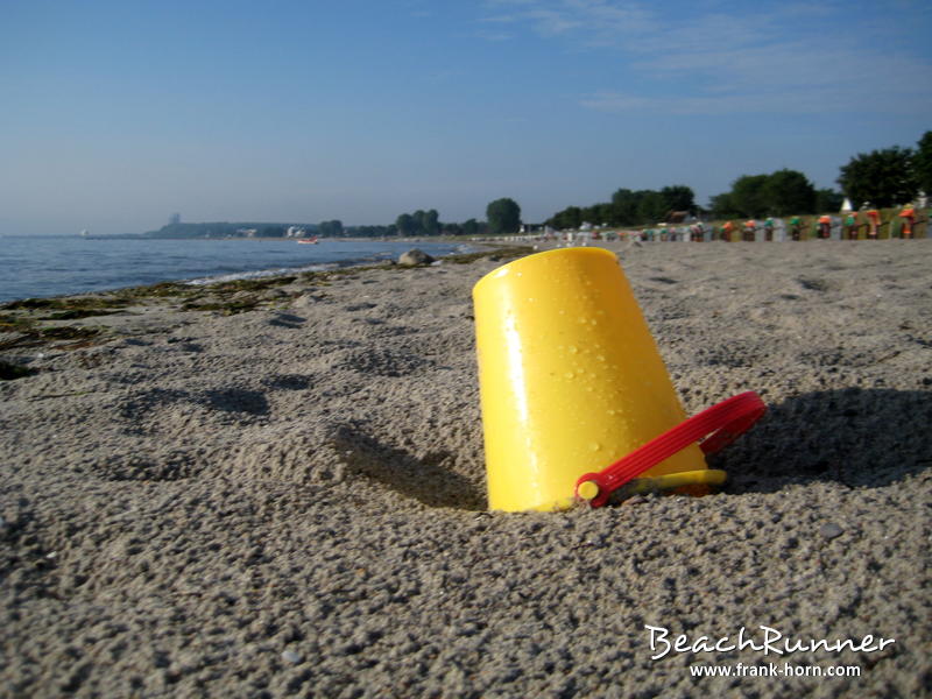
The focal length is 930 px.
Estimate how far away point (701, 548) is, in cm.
49.3
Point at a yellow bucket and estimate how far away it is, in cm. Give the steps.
Pixel: (566, 379)
Edges: (555, 251), (571, 505)
Size in pixels = √((571 − 555)² + (505 − 251)²) = 255 px
Actual size ≈ 16.7 cm
Depth = focal length × actual size / size in pixels = 930 × 16.7 / 255 = 60.9 cm
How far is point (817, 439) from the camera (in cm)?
69.0
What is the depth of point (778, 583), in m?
0.465
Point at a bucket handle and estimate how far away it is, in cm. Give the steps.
Pixel: (673, 442)
Edges: (576, 493), (762, 402)
Size in pixels = √((762 − 576)² + (493 − 402)²) = 207 px
Actual size ≈ 12.5 cm
Depth = focal length × actual size / size in pixels = 930 × 12.5 / 207 = 56.2 cm
